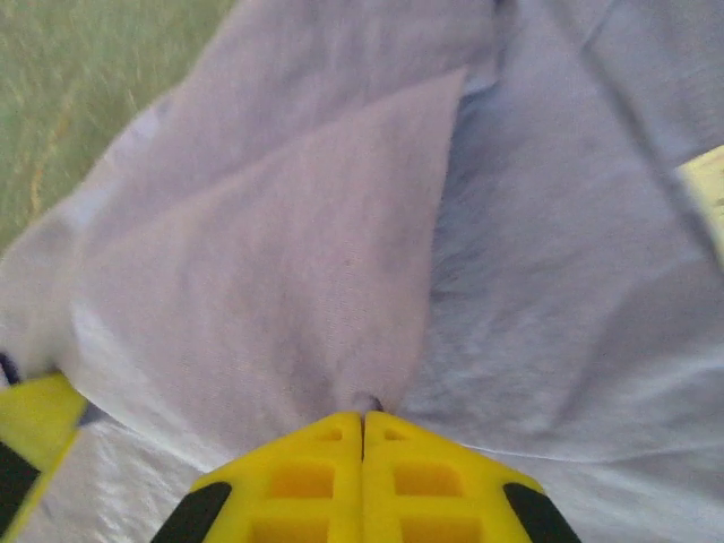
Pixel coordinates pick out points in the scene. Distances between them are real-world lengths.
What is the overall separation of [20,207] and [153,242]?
0.674 feet

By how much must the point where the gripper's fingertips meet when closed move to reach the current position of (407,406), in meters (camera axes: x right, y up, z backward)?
(0.016, -0.020, -0.081)

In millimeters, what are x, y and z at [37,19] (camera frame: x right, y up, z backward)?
(-206, 156, -276)

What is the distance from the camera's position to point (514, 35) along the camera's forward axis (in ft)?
0.460

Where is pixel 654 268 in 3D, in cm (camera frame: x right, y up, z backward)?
(8.4, 0.0, -12.8)

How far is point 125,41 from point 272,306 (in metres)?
0.183

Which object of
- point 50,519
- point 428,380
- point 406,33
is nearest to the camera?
point 406,33

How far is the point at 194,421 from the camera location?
175 mm

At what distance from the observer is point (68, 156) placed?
0.276 metres

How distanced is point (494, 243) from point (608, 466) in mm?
80

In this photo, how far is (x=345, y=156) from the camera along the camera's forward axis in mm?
148

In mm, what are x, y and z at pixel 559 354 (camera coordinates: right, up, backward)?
(63, -28, -144)

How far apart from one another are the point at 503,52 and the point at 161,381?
0.178 meters

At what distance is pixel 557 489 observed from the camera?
14.9 cm

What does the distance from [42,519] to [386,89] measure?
1.383 feet

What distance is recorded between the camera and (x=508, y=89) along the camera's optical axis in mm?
143

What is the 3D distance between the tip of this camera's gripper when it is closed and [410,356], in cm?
4.2

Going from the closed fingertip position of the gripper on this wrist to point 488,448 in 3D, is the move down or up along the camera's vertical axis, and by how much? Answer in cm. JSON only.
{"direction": "down", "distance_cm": 3.0}

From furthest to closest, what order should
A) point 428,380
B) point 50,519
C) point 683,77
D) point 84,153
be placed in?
point 50,519, point 84,153, point 428,380, point 683,77

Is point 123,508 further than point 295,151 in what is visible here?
Yes

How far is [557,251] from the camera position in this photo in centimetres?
14.1

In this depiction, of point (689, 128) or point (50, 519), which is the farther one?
point (50, 519)

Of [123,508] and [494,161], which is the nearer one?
[494,161]

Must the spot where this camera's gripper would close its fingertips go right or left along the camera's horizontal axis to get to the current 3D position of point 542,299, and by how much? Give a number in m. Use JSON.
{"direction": "right", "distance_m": 0.057}

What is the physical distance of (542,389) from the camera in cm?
14.8

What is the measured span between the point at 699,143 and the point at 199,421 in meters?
0.192

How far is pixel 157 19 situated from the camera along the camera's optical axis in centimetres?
22.2
